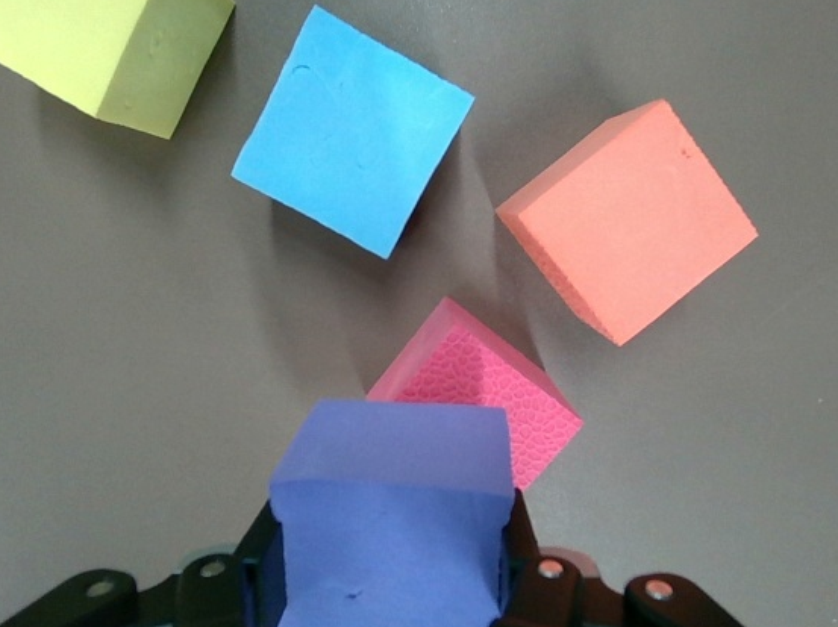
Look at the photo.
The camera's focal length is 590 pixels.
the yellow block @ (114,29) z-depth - 18.3 cm
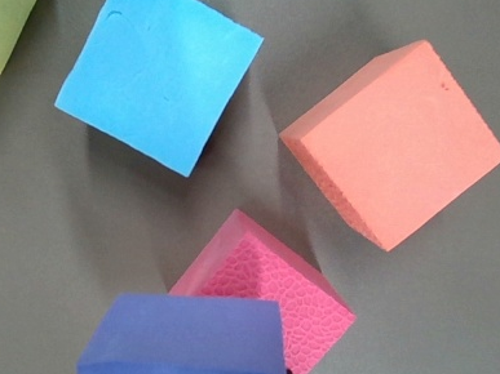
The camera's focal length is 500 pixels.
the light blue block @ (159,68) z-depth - 19.1 cm
